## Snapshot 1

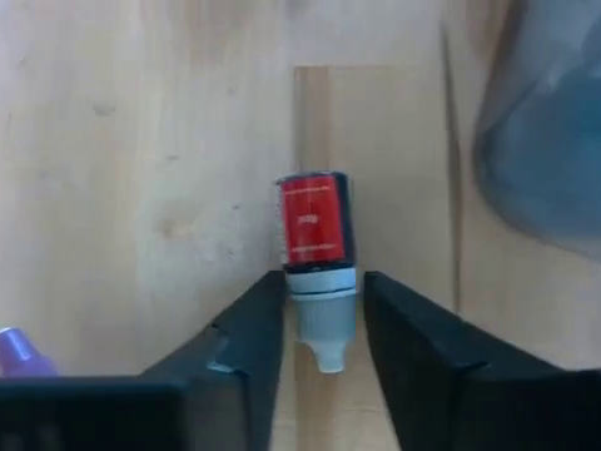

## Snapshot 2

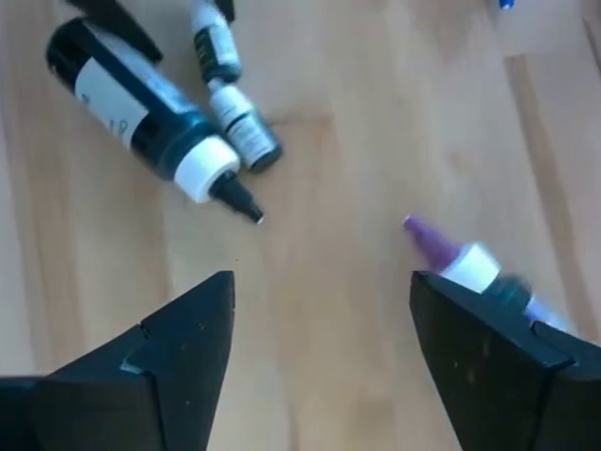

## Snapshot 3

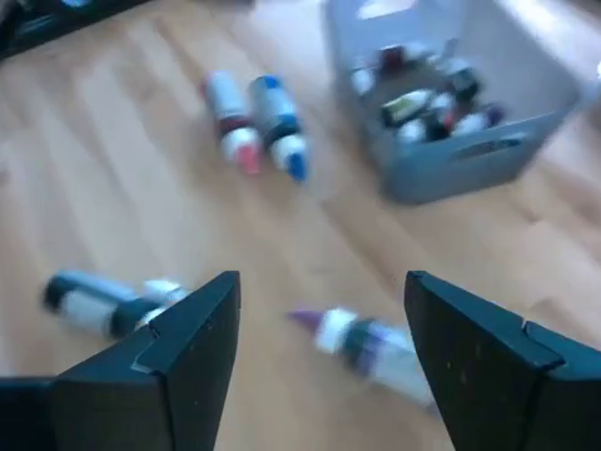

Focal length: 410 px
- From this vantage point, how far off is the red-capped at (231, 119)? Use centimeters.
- 35.4 centimetres
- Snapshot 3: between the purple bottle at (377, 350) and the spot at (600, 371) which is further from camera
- the purple bottle at (377, 350)
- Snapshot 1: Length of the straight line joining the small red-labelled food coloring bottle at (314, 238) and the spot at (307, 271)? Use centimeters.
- 0.8 centimetres
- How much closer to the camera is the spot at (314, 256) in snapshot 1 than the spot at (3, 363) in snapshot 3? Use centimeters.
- 18.9 centimetres
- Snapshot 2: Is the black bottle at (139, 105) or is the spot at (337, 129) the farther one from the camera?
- the spot at (337, 129)
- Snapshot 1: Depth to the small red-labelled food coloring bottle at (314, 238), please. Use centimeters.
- 9.6 centimetres
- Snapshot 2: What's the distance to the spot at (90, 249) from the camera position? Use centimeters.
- 19.5 centimetres
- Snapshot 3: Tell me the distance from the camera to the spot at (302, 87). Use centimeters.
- 41.9 centimetres
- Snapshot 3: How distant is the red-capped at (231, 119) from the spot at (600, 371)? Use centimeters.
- 33.2 centimetres
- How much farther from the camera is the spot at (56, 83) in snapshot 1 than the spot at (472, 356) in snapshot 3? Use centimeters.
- 3.7 centimetres
